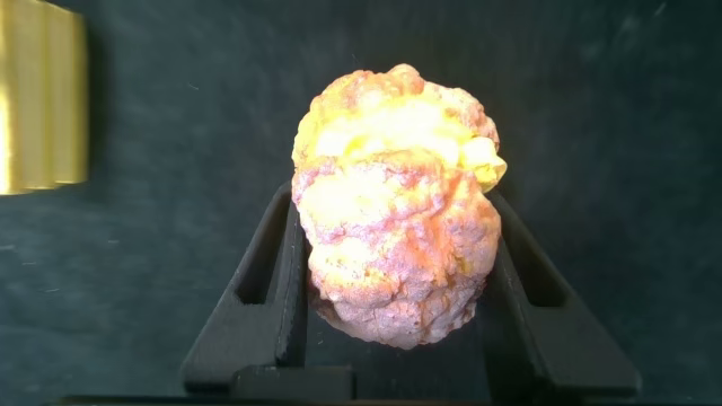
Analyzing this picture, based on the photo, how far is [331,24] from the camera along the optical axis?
0.127 metres

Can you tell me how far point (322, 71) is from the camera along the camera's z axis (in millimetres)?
131

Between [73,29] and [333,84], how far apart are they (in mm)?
98

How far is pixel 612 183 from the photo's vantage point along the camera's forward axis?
131 millimetres

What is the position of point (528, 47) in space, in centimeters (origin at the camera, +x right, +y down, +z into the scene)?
(5.7, -5.4, 12.3)

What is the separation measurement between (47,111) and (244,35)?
2.92 inches

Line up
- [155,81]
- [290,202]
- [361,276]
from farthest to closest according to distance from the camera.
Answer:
[155,81] > [290,202] > [361,276]

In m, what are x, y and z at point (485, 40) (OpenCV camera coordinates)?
(0.043, -0.057, 0.124)

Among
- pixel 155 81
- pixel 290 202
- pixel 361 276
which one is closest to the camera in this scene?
pixel 361 276

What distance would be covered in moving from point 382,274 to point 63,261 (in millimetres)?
152

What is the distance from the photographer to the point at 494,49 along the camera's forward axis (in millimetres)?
124

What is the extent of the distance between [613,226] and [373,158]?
9.9 cm

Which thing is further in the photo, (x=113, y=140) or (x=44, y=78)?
(x=113, y=140)

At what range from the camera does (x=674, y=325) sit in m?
0.141

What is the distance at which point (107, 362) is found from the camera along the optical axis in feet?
0.564

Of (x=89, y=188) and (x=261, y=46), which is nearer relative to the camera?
(x=261, y=46)

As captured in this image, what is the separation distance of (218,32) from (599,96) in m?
0.136

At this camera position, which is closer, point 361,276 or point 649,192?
point 361,276

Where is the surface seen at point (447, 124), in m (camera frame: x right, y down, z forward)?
(0.027, -0.025, 0.111)

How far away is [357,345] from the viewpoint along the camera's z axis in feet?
0.516

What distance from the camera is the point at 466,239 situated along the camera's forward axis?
3.92 inches

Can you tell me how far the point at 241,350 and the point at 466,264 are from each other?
0.200ft

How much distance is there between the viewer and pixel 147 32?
0.438 feet
